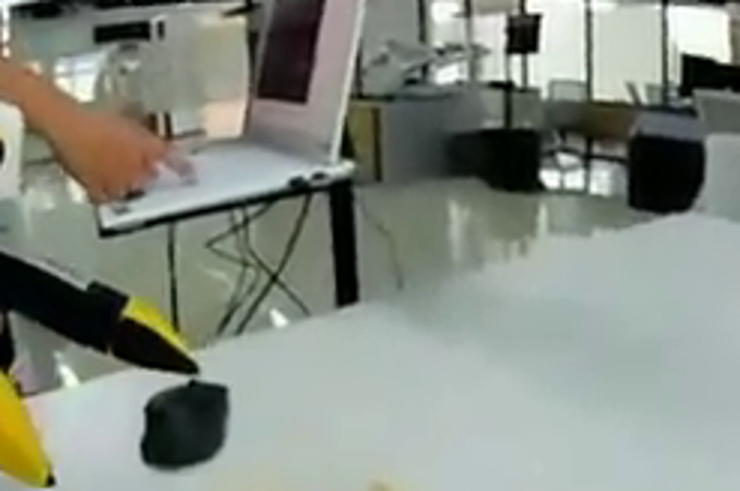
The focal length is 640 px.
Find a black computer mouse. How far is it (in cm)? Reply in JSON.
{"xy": [184, 432], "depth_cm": 42.1}
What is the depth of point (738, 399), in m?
0.44
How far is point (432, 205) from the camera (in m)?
4.18
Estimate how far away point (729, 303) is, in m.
0.63
